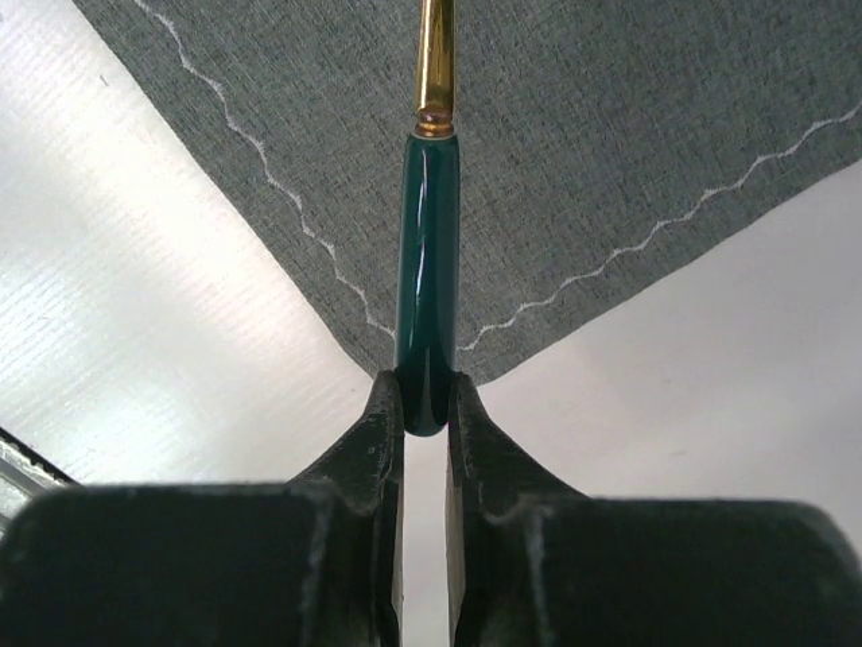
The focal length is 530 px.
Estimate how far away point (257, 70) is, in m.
0.184
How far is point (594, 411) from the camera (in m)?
0.255
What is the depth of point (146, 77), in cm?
18.2
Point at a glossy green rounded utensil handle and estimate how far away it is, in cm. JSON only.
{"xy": [433, 175], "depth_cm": 10.6}
